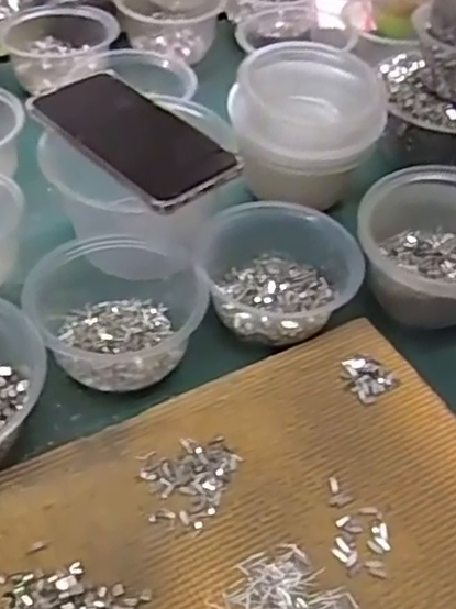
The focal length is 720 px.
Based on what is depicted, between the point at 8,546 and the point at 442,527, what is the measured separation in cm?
24.3

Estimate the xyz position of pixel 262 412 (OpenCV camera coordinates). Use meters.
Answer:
(0.022, 0.069, 0.455)

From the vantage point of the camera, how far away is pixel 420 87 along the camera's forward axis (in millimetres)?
628

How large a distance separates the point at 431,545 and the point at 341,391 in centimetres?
11.3

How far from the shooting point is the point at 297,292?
527 mm

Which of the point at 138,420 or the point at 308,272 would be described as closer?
the point at 138,420

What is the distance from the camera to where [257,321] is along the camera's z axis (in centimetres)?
49.4

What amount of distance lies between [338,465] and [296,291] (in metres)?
0.14

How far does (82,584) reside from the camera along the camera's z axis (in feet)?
1.23

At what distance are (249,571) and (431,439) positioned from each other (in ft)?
0.48

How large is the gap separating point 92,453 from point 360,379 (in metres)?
0.18

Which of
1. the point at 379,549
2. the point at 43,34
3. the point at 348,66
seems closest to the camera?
the point at 379,549

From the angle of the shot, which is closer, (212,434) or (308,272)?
(212,434)

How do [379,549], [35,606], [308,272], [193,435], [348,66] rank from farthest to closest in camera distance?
[348,66]
[308,272]
[193,435]
[379,549]
[35,606]

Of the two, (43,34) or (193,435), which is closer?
(193,435)

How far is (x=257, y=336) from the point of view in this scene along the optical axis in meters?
0.49

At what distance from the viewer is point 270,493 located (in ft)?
1.38

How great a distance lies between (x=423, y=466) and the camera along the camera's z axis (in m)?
0.43

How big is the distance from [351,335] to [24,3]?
0.52 m

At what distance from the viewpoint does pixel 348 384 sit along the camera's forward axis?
47.4 centimetres

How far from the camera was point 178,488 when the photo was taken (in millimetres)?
416

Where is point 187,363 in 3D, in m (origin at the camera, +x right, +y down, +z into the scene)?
(-0.028, 0.041, 0.491)

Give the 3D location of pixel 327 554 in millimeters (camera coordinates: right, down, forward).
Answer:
(55, 138, 392)
